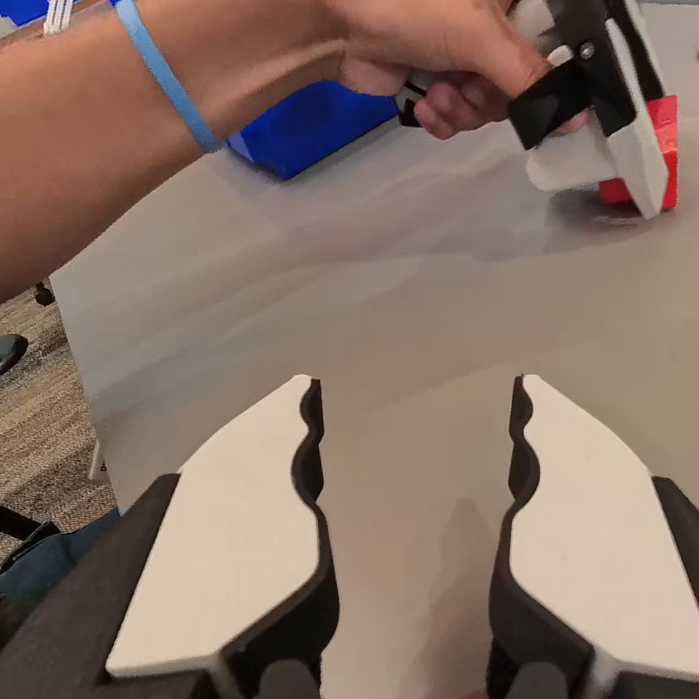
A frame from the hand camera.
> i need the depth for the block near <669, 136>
Depth: 25.2 cm.
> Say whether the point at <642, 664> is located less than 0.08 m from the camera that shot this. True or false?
true
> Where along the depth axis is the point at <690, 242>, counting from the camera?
Roughly 23.7 cm.
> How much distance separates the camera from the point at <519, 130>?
24.5 cm or so.
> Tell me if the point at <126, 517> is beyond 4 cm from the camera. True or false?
true
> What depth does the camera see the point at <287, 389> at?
I'd estimate 11.9 cm.
